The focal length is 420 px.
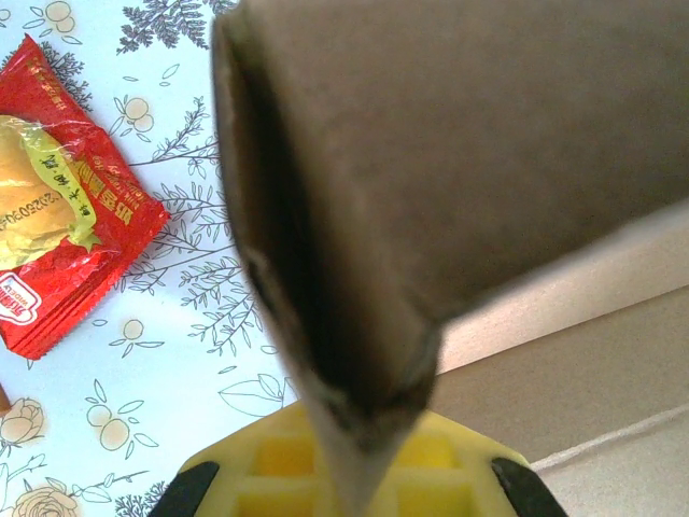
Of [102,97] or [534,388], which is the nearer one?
[534,388]

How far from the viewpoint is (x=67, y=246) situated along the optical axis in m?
0.163

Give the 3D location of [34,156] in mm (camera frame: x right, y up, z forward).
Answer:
(-125, 41, 166)

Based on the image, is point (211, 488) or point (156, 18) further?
point (156, 18)

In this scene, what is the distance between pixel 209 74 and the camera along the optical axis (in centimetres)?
18.1

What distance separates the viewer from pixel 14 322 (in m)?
0.161

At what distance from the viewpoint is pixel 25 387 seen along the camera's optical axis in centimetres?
17.1

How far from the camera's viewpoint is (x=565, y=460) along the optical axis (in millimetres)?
145

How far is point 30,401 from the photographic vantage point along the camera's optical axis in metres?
0.170

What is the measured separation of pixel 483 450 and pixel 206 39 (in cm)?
19.2

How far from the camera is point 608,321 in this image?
6.16 inches

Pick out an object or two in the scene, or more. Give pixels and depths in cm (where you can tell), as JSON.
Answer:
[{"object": "paler cardboard panel", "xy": [581, 367], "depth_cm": 15.2}, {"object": "paper box", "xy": [452, 141]}, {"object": "floral tabletop", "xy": [184, 324], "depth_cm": 17.1}, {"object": "red snack packet", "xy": [65, 215], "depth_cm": 16.7}]

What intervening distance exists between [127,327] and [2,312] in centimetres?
4.4

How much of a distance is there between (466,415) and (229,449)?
0.105m

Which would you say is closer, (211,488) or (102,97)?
(211,488)

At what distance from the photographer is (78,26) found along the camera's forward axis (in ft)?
0.609

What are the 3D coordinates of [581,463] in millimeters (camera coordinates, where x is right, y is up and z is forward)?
(82, -71, 145)

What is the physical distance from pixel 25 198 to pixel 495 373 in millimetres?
192
